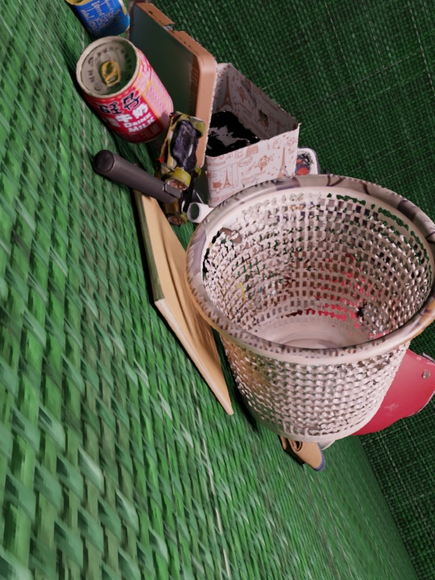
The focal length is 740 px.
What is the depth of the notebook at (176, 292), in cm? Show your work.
Edge pixels: (152, 199), (224, 409)
Real span ~ 20.3 cm
Span in the image = sqrt((224 - 152)**2 + (409 - 199)**2) = 222 px
Distance from the camera = focal length * real span / span in the image = 740 * 20.3 / 222 = 67.7 cm
